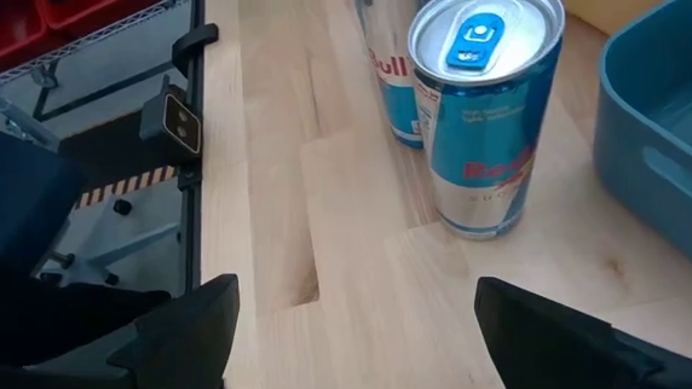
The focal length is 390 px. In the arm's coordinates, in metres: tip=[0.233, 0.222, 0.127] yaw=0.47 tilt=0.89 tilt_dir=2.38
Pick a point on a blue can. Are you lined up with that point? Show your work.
Blue can: pixel (483, 41)
Going straight down, the gripper lands at: (431, 352)
Offset right in the image ~ 0.048 m
Offset up in the image ~ 0.086 m
Image right, in the arm's axes = (cos(yaw), sin(yaw)) = (cos(0.47), sin(0.47)) = (0.892, 0.453)
Image up, in the arm's axes = (-sin(yaw), cos(yaw)) = (-0.453, 0.892)
Move = offset right * image right + offset up * image up = 0.048 * (0.892, 0.453) + 0.086 * (-0.453, 0.892) = (0.004, 0.098) m
New position = tip + move = (0.233, 0.222) + (0.004, 0.098) = (0.237, 0.320) m
Distance to move = sqrt(0.004**2 + 0.098**2) = 0.098 m
Lined up (within 0.02 m)? 0.098 >= 0.02, so no
